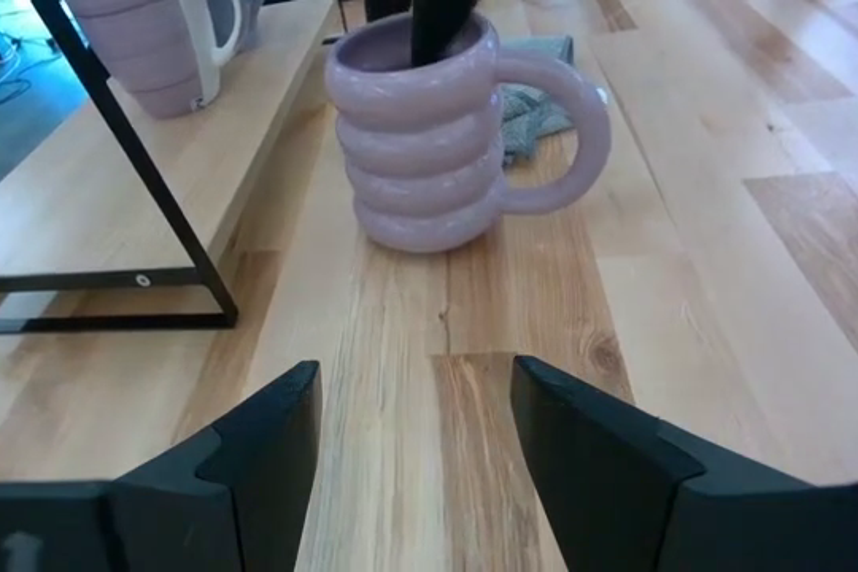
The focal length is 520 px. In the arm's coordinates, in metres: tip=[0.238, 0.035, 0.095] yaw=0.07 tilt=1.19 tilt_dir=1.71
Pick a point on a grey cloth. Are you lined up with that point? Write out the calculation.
Grey cloth: at (536, 118)
Spot straight below the gripper: (449, 567)
Offset right in the image ≈ 0.094 m
Offset up in the image ≈ 0.271 m
Image right, in the arm's axes = (cos(yaw), sin(yaw)) = (cos(0.07), sin(0.07)) = (0.998, 0.070)
Image up, in the arm's axes = (-sin(yaw), cos(yaw)) = (-0.070, 0.998)
Move = offset right * image right + offset up * image up = 0.094 * (0.998, 0.070) + 0.271 * (-0.070, 0.998) = (0.075, 0.277) m
Target = tip + move = (0.238, 0.035) + (0.075, 0.277) = (0.313, 0.312) m
Distance to move = sqrt(0.075^2 + 0.277^2) = 0.287 m
Lined up (within 0.02 m)? 0.287 >= 0.02, so no
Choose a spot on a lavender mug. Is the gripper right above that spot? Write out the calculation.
Lavender mug: at (418, 124)
Spot straight below the gripper: (449, 567)
Offset right in the image ≈ 0.011 m, ignoring height (the point only appears left of the landing spot because of the viewpoint)
Offset up in the image ≈ 0.161 m
Image right, in the arm's axes = (cos(yaw), sin(yaw)) = (cos(0.07), sin(0.07)) = (0.998, 0.070)
Image up, in the arm's axes = (-sin(yaw), cos(yaw)) = (-0.070, 0.998)
Move = offset right * image right + offset up * image up = 0.011 * (0.998, 0.070) + 0.161 * (-0.070, 0.998) = (0.000, 0.161) m
Target = tip + move = (0.238, 0.035) + (0.000, 0.161) = (0.238, 0.196) m
Distance to move = sqrt(0.000^2 + 0.161^2) = 0.161 m
Lined up (within 0.02 m)? 0.161 >= 0.02, so no
